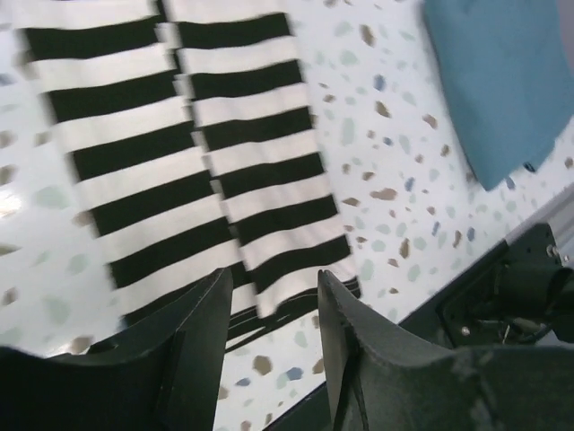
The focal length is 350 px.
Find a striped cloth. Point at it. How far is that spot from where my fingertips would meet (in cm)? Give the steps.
Where the fingertips would meet: at (273, 276), depth ≈ 14.8 cm
Striped cloth: at (270, 224), depth ≈ 29.0 cm
Ahead = object depth - fingertip depth = 29.0 - 14.8 = 14.2 cm
Right of the fingertips ≈ -1.0 cm
Down from the fingertips ≈ -1.9 cm
Straight-line distance = √(ahead² + right² + down²) = √(14.2² + (-1.0)² + (-1.9)²) = 14.4 cm
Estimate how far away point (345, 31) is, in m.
0.322
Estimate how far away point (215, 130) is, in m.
0.272
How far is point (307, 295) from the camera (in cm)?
30.8
